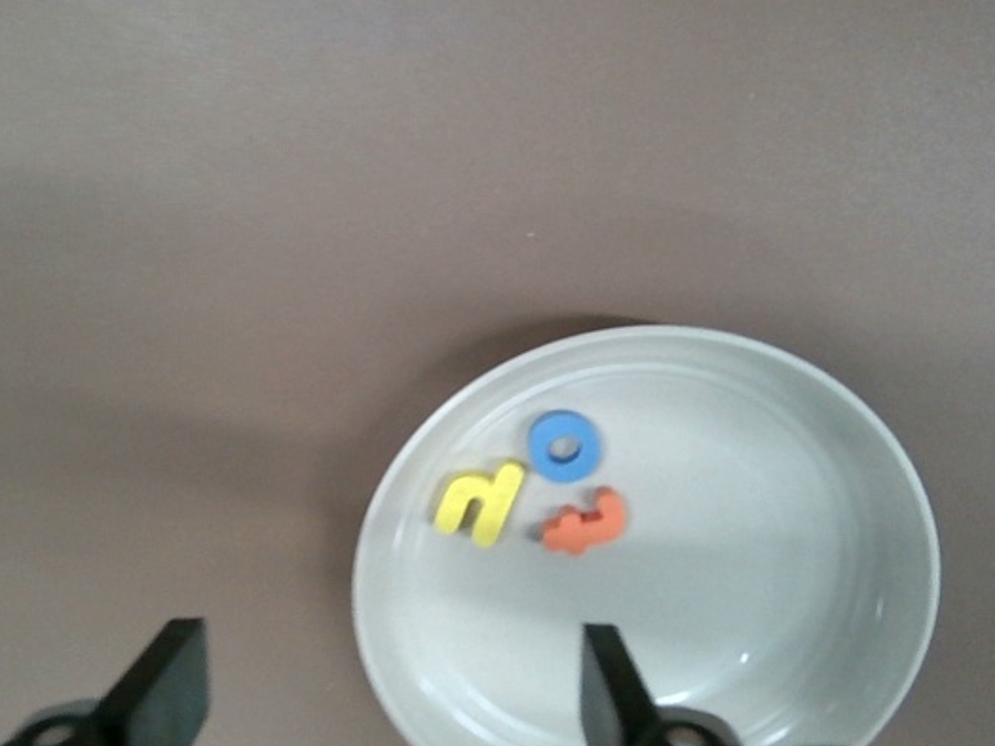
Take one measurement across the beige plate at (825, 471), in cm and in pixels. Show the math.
Real span: about 19.8 cm
Edge pixels: (356, 632), (926, 491)
Span in the image = sqrt((926 - 356)^2 + (632 - 491)^2) = 587 px
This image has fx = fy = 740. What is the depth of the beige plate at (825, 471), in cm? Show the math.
Depth = focal length * real span / span in the image = 740 * 19.8 / 587 = 25.0 cm
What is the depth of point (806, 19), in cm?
22.5
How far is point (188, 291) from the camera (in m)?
0.262
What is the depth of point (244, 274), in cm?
25.9
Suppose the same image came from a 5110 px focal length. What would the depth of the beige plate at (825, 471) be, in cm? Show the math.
Depth = focal length * real span / span in the image = 5110 * 19.8 / 587 = 172.4 cm
